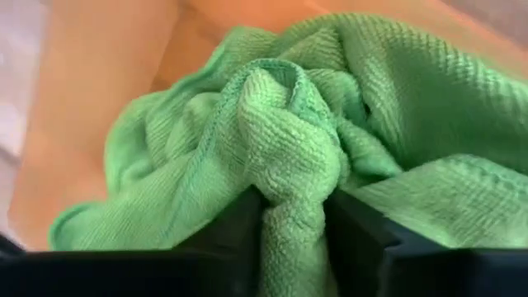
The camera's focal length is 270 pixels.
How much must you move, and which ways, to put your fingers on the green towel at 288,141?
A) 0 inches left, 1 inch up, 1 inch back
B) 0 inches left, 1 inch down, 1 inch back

A) 0 inches left, 1 inch up, 1 inch back

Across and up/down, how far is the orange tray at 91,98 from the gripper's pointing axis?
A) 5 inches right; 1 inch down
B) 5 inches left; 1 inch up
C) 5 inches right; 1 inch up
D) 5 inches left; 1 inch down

B) 5 inches left; 1 inch up

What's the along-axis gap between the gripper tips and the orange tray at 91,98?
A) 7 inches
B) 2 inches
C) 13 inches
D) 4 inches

D) 4 inches

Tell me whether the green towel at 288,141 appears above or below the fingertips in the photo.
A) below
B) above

B) above

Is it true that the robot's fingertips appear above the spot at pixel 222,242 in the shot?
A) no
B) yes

B) yes

